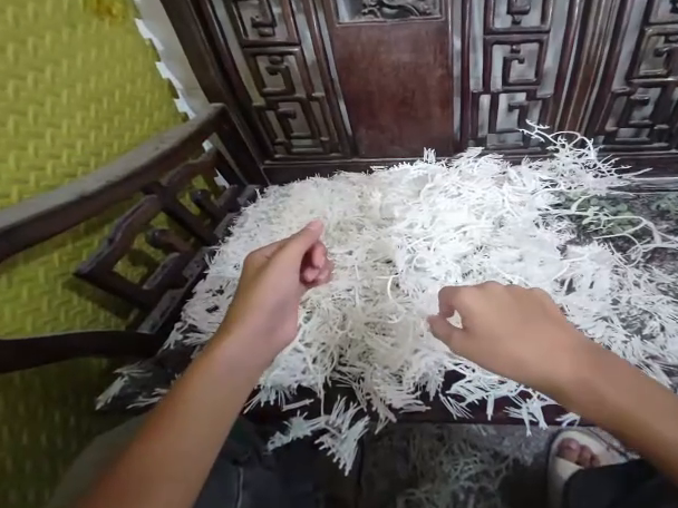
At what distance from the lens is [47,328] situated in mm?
534

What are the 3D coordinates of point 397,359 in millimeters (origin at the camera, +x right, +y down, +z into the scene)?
(62, 140, 376)

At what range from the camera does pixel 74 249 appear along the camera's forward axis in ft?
1.798

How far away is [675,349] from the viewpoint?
358 mm

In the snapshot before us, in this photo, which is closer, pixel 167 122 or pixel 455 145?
pixel 455 145

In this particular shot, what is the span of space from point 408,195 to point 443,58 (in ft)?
0.918

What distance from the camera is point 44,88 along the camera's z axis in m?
0.437

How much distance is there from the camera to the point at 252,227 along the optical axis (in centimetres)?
64.0

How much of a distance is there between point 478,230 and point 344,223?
228mm

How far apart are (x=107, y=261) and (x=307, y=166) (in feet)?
1.247

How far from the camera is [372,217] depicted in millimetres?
572

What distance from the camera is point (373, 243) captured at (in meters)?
0.535

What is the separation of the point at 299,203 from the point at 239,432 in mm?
423

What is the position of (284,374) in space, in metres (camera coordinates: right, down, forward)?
(-0.053, 0.172, 0.441)

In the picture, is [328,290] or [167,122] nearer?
[328,290]

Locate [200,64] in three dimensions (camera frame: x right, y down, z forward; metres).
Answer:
(-0.216, -0.395, 0.558)

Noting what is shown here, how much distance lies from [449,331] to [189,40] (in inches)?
25.49

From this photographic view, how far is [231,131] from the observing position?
652 millimetres

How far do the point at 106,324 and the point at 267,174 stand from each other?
0.411 metres

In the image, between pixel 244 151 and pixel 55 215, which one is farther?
pixel 244 151

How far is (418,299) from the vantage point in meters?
0.399
